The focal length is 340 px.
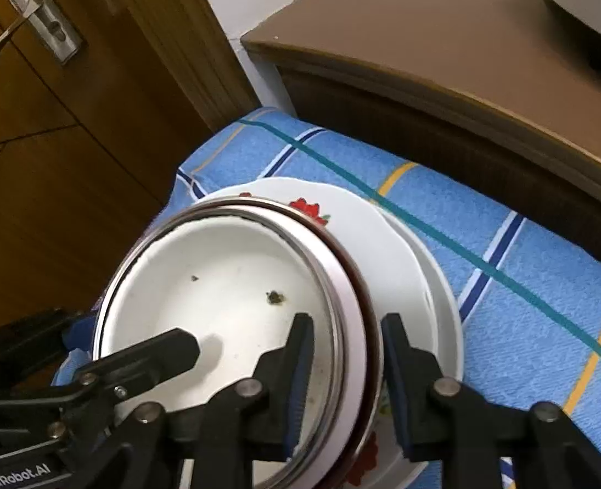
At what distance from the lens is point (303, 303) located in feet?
0.451

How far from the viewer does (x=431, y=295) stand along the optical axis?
134mm

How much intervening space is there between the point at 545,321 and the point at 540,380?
0.102ft

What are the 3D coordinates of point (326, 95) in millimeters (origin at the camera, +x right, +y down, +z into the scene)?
(22, -135, 285)

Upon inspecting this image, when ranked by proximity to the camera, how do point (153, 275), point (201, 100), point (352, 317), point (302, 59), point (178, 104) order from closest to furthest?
point (352, 317) → point (153, 275) → point (302, 59) → point (201, 100) → point (178, 104)

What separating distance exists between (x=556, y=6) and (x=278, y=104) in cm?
30.8

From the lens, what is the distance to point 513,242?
6.30 inches

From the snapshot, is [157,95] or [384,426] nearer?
[384,426]

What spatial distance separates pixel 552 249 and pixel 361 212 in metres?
0.114

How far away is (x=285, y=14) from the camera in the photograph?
0.294 metres

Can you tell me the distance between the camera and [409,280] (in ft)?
0.456

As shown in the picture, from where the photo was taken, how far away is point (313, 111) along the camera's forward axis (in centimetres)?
32.3

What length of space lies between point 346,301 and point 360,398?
0.096 ft

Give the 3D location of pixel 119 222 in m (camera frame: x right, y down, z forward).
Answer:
(-0.312, -0.036, 0.517)

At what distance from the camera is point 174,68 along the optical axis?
0.264 metres

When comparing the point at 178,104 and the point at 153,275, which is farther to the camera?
the point at 178,104

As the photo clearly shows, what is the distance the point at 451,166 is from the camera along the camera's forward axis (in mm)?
228

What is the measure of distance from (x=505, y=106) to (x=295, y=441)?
192mm

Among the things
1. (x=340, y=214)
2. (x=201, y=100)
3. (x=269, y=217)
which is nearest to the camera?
(x=269, y=217)

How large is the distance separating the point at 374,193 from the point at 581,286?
13.9cm

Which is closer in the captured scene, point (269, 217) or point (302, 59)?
point (269, 217)

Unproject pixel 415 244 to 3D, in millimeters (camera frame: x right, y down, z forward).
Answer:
(53, 0, 149)

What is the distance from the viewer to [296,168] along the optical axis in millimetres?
234
